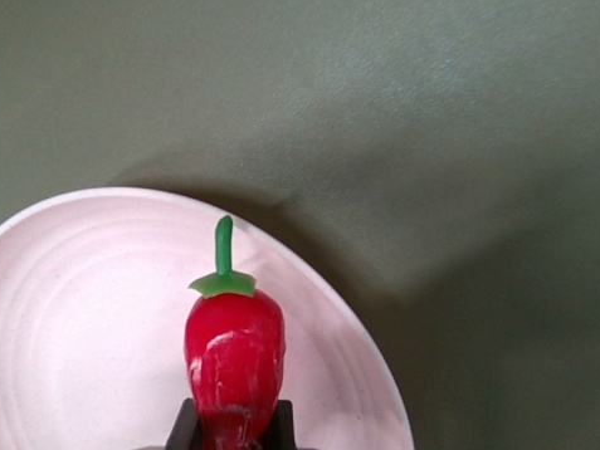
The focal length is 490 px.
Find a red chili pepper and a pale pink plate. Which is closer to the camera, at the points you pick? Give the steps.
Red chili pepper: pixel (233, 329), depth: about 13.1 cm
Pale pink plate: pixel (59, 361), depth: about 20.6 cm
Depths: 13.1 < 20.6
Answer: red chili pepper
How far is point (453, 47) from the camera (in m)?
0.148
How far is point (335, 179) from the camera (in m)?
0.167
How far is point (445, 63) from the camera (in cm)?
15.0
